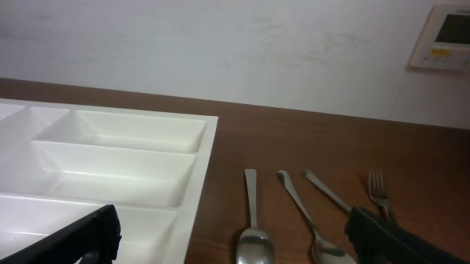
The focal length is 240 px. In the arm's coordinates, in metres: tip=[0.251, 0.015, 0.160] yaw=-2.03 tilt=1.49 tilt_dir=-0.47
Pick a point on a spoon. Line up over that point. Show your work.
Spoon: pixel (255, 250)
Spot straight below the gripper: below the picture
Error right in the picture: about 0.036 m
Error up in the picture: about 0.097 m
Picture right, in the arm's axes = (cos(yaw), sin(yaw)) = (cos(-2.03), sin(-2.03)) = (-0.443, -0.896)
Picture up, in the arm's axes = (-sin(yaw), cos(yaw)) = (0.896, -0.443)
Move = error right * picture right + error up * picture up = 0.036 * (-0.443, -0.896) + 0.097 * (0.896, -0.443) = (0.071, -0.075) m
Goal = tip + move = (0.251, 0.015) + (0.071, -0.075) = (0.322, -0.060) m
Length of the move = sqrt(0.071^2 + (-0.075)^2) = 0.103 m
Lined up to begin with (within 0.02 m)? 0.103 >= 0.02, so no
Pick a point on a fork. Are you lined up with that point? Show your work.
Fork: pixel (377, 188)
Spot straight below the gripper: below the picture
Error right in the picture: about 0.239 m
Error up in the picture: about 0.214 m
Picture right, in the arm's axes = (cos(yaw), sin(yaw)) = (cos(-2.03), sin(-2.03)) = (-0.443, -0.896)
Picture up, in the arm's axes = (-sin(yaw), cos(yaw)) = (0.896, -0.443)
Move = error right * picture right + error up * picture up = 0.239 * (-0.443, -0.896) + 0.214 * (0.896, -0.443) = (0.086, -0.309) m
Goal = tip + move = (0.251, 0.015) + (0.086, -0.309) = (0.337, -0.294) m
Length of the move = sqrt(0.086^2 + (-0.309)^2) = 0.321 m
Lined up (within 0.02 m)? 0.321 >= 0.02, so no
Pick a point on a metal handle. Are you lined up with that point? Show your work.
Metal handle: pixel (307, 173)
Spot straight below the gripper: below the picture
Error right in the picture: about 0.134 m
Error up in the picture: about 0.241 m
Picture right, in the arm's axes = (cos(yaw), sin(yaw)) = (cos(-2.03), sin(-2.03)) = (-0.443, -0.896)
Picture up, in the arm's axes = (-sin(yaw), cos(yaw)) = (0.896, -0.443)
Move = error right * picture right + error up * picture up = 0.134 * (-0.443, -0.896) + 0.241 * (0.896, -0.443) = (0.157, -0.227) m
Goal = tip + move = (0.251, 0.015) + (0.157, -0.227) = (0.408, -0.212) m
Length of the move = sqrt(0.157^2 + (-0.227)^2) = 0.276 m
Lined up (within 0.02 m)? 0.276 >= 0.02, so no
